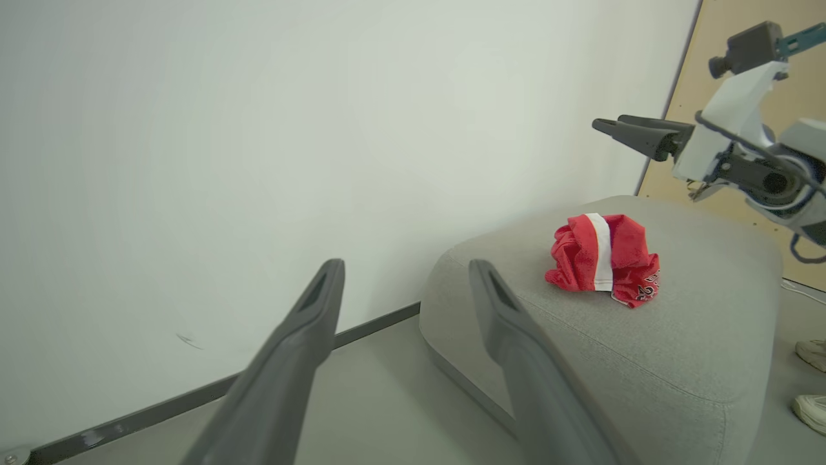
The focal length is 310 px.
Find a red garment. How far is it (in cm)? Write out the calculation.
Pixel: (606, 262)
Endpoints: (599, 290), (619, 215)
Size in pixels = sqrt((619 - 599)^2 + (290 - 215)^2) = 78 px
Actual size ≈ 12.4 cm
Distance from the camera = focal length * actual size / size in pixels = 310 * 12.4 / 78 = 49.3 cm
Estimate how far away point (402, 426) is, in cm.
69.4
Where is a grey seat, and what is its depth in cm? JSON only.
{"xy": [669, 359], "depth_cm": 42.3}
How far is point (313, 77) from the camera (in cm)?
59.5
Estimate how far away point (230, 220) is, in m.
0.604
